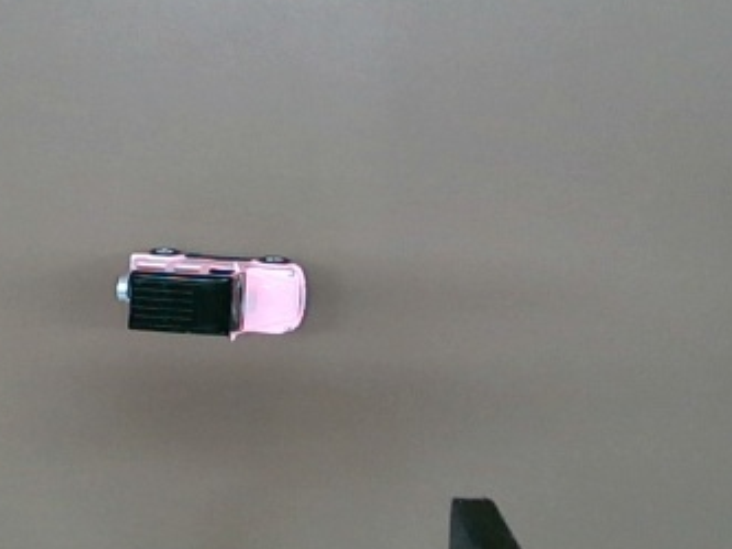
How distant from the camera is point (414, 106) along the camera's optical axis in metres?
0.602

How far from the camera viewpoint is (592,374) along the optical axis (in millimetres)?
662

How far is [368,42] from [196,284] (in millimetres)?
205

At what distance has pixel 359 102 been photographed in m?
0.598

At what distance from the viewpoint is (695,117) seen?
0.620 metres

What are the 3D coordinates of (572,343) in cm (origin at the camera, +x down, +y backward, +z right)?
(4.9, -65.4, 14.8)

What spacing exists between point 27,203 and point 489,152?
335 millimetres

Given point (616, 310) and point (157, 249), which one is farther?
point (616, 310)

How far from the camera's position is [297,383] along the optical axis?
645 mm

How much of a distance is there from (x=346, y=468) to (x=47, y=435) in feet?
0.752

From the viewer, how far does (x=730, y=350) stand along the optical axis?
66.5 cm

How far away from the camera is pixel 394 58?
592 millimetres

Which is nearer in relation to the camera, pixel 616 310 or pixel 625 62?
pixel 625 62

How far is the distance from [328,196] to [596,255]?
198 mm

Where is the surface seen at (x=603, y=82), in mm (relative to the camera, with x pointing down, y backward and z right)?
(-135, -609, 164)

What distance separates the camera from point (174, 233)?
2.001 feet

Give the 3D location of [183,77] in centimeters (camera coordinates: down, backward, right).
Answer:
(-13.9, -58.2, -12.9)

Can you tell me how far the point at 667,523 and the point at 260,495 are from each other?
0.308 meters

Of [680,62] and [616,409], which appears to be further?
[616,409]

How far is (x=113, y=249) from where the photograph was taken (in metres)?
0.608

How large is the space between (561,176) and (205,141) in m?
0.254
